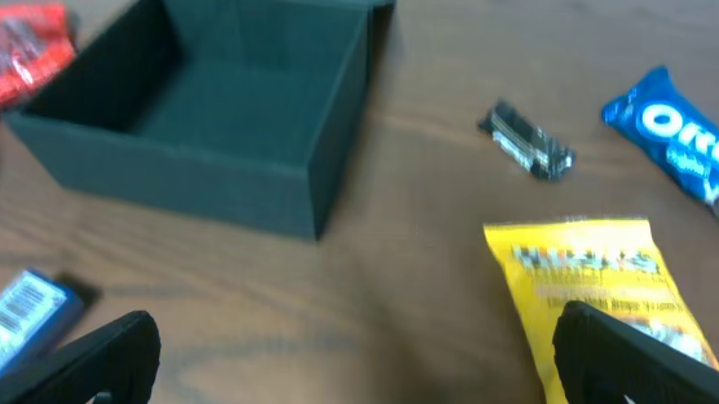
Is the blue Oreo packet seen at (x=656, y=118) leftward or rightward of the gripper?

right

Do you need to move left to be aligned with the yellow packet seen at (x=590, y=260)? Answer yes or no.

No

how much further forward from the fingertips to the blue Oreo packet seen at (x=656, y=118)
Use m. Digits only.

0.247

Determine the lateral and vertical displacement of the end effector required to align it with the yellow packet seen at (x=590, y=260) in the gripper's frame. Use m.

right: 0.151, down: 0.083

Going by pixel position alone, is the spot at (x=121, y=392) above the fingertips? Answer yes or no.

No

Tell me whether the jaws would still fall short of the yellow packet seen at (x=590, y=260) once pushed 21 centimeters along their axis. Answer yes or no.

No

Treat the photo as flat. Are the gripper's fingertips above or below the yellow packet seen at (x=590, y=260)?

Below

